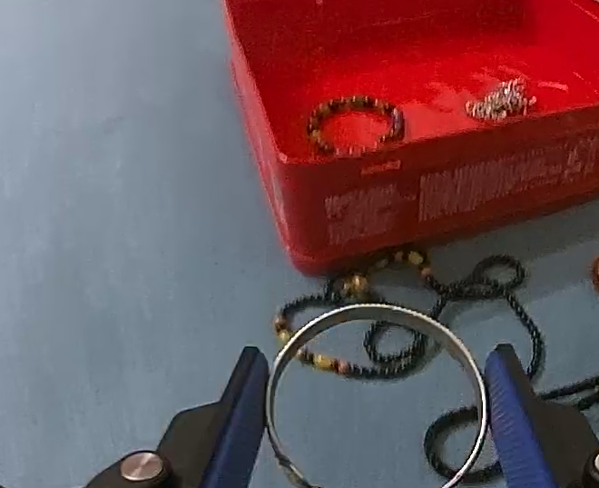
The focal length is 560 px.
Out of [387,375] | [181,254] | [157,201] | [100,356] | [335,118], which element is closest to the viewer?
[387,375]

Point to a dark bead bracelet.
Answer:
[357,126]

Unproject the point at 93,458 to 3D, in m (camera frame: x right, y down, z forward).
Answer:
(-0.088, 0.089, 0.210)

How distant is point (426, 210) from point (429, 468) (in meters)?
0.12

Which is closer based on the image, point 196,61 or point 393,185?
point 393,185

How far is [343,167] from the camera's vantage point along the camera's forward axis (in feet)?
0.73

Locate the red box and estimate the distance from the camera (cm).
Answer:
(468, 197), 25.3 cm

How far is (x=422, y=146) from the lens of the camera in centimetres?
22.5

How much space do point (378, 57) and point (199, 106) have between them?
0.467ft

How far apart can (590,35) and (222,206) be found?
28.1 centimetres

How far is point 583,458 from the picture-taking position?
7.6 centimetres

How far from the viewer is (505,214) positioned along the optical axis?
0.875 ft

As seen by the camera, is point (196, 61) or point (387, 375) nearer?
point (387, 375)

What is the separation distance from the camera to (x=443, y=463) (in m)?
0.19

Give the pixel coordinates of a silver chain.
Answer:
(500, 102)

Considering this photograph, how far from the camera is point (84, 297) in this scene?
271mm

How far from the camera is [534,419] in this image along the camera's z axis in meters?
0.09

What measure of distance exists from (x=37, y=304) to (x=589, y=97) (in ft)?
1.23

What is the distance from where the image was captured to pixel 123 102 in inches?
15.62

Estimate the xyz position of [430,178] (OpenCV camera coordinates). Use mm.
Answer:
(57, -29, 239)
